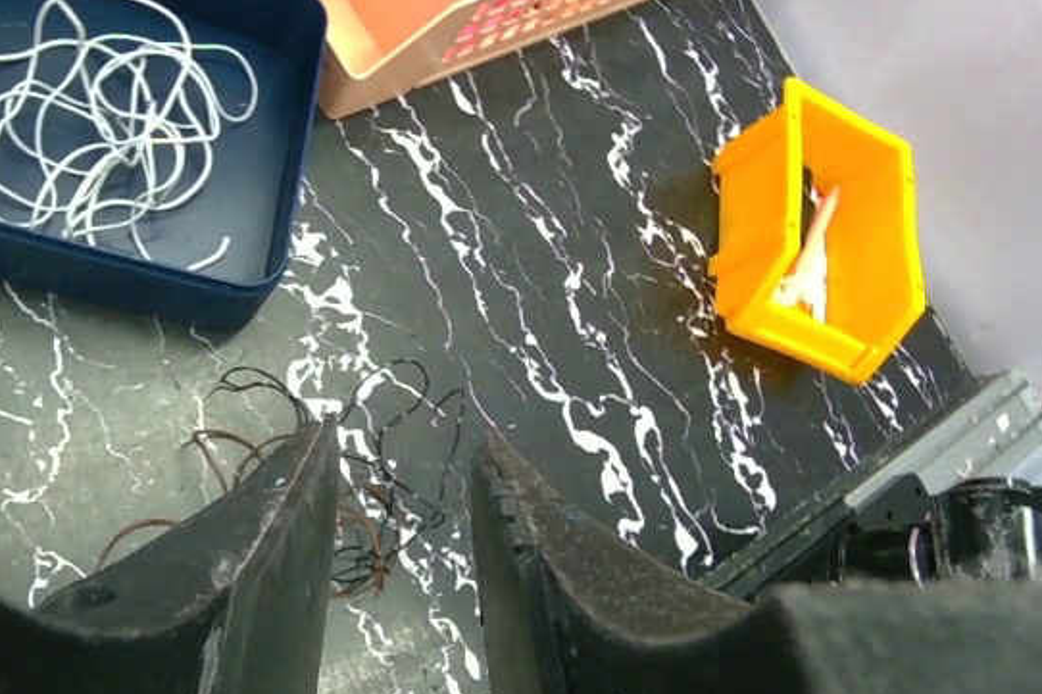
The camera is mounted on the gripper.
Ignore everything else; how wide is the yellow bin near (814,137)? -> Side to side, the width of the yellow bin near (814,137) is about 15.7 cm.
